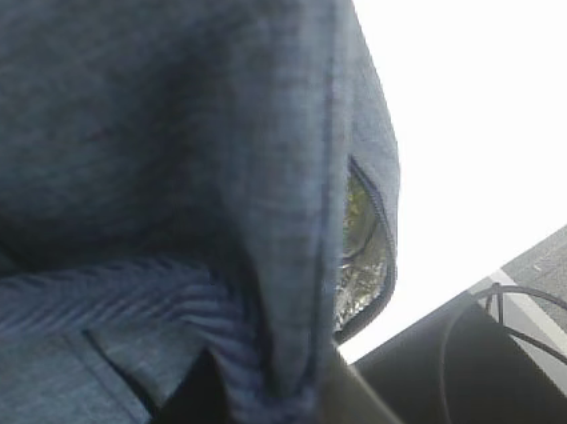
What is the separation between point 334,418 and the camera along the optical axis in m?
0.084

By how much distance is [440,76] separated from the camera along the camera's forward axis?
1.088ft

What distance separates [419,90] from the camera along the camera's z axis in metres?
0.329

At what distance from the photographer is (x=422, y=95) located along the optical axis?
0.330 m

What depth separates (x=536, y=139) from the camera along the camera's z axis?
360mm

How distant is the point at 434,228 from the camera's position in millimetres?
352

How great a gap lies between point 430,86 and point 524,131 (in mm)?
64

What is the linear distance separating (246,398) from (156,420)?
1.3 centimetres

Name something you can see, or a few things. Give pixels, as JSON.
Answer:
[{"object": "handle strap", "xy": [32, 291]}]

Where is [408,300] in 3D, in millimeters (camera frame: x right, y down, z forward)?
(67, 47, 357)

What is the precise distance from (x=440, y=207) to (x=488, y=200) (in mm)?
30

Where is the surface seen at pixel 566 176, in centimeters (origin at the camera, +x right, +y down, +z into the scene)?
(15.7, -2.0, 37.4)

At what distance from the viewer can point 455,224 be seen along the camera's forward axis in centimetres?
35.6

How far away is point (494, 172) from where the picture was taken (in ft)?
1.167
